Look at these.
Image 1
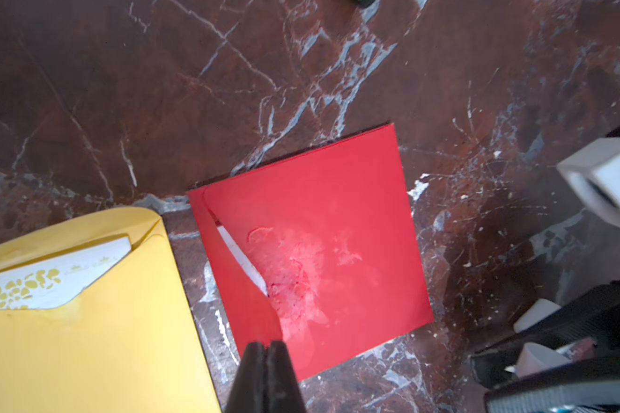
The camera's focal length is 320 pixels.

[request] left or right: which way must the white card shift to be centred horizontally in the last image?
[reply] Right
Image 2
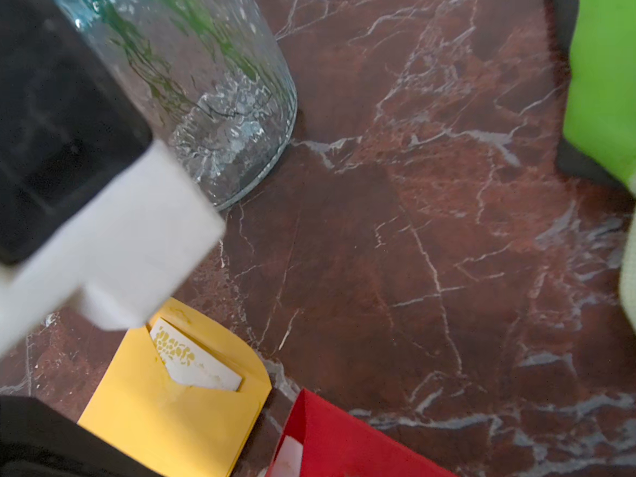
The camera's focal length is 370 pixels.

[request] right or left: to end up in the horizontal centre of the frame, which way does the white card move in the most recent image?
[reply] Right
